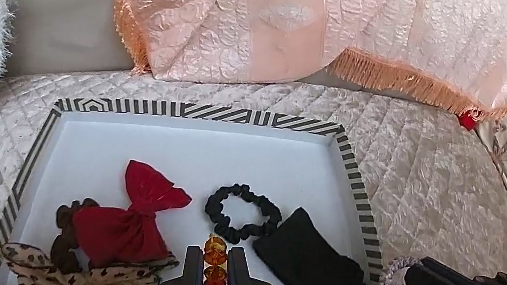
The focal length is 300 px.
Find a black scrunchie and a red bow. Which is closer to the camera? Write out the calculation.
Black scrunchie: pixel (269, 212), depth ≈ 27.5 cm
Red bow: pixel (111, 235), depth ≈ 22.9 cm
Compare the depths: 22.9 < 27.5
Answer: red bow
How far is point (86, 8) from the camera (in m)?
0.36
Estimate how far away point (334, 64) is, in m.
0.39
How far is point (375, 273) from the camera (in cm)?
23.0
